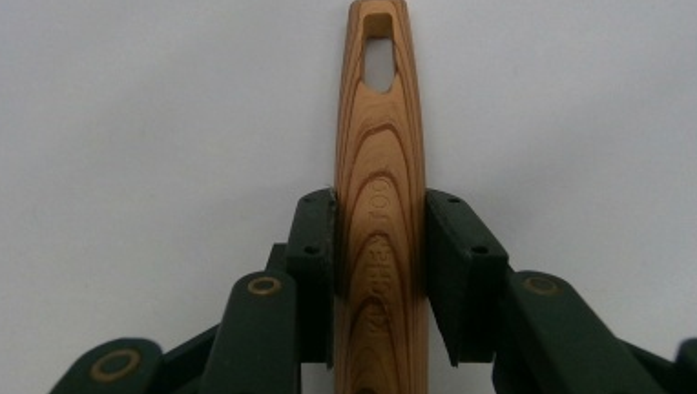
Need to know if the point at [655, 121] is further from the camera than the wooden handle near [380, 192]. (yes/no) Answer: Yes
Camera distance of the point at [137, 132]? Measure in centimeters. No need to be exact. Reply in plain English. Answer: From the lens, the point at [137, 132] is about 11 cm away.
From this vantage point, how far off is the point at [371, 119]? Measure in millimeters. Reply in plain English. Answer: Seen from the camera, the point at [371, 119] lies at a depth of 91 mm.
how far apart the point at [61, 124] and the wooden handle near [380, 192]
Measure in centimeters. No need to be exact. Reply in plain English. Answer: In the real scene, the point at [61, 124] and the wooden handle near [380, 192] are separated by 9 cm, point to point.
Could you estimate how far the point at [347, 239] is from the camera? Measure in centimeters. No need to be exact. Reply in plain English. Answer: The camera sees the point at [347, 239] at a depth of 9 cm.
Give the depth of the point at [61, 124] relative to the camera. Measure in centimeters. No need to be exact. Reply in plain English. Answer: The camera is separated from the point at [61, 124] by 11 cm.
